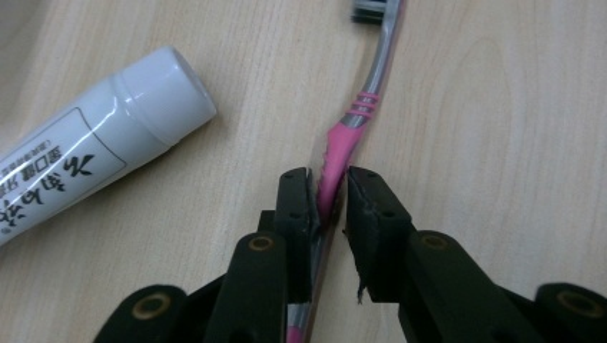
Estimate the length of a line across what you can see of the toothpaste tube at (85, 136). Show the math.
Physical size: about 2.5 cm
Opposite edges: (68, 106), (111, 181)
Size in pixels = sqrt((111 - 68)^2 + (181 - 106)^2) = 86 px
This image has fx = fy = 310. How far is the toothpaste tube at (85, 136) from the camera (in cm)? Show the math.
Depth = focal length * physical size / size in pixels = 310 * 2.5 / 86 = 9.0 cm
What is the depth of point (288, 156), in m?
0.12
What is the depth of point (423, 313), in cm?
6.1
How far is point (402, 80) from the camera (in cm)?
11.6
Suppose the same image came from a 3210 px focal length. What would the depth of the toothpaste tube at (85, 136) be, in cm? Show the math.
Depth = focal length * physical size / size in pixels = 3210 * 2.5 / 86 = 93.3 cm
